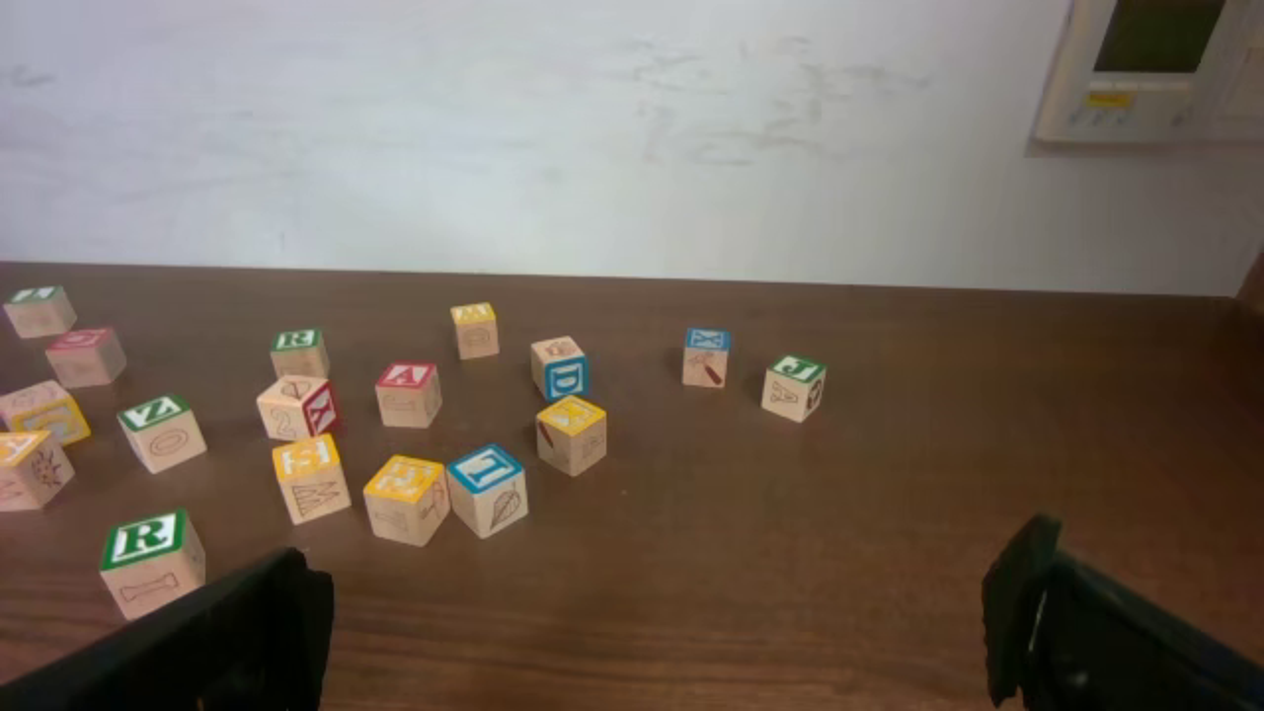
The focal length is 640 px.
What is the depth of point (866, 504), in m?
0.36
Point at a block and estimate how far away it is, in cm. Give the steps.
Pixel: (405, 492)
Edge pixels: (363, 491), (448, 508)
Span in the image = sqrt((448 - 363)^2 + (508 - 491)^2) = 87 px
True span: about 4.4 cm
Distance = focal length * true span / span in the image = 640 * 4.4 / 87 = 32.4 cm
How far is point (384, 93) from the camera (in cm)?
56.0
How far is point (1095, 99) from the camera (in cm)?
54.5
